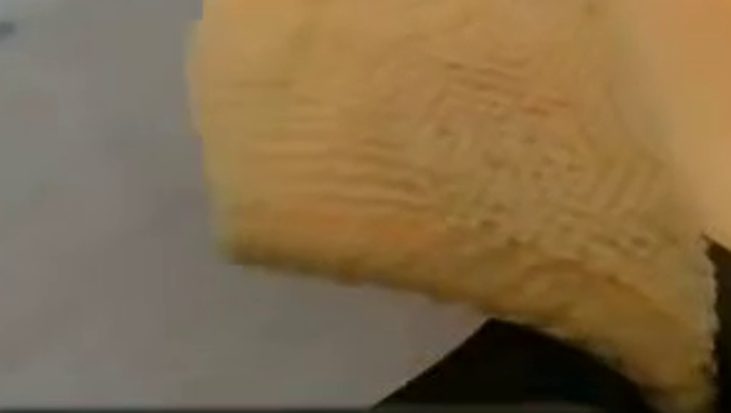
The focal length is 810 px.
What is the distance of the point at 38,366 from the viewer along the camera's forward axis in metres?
0.172

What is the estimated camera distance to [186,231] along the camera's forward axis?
0.177m

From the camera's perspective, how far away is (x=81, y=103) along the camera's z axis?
0.584ft

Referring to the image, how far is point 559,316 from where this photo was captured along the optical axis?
72 millimetres

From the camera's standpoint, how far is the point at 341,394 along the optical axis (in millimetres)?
176

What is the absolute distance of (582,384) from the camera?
61mm

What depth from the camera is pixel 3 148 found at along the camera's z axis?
0.177 m

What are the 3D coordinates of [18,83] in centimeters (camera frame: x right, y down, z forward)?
(-6.8, -2.5, 17.7)

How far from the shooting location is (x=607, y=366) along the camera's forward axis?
0.065 metres

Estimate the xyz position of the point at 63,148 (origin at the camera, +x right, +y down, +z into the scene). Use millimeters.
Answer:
(-59, -12, 177)

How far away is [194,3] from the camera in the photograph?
0.181m
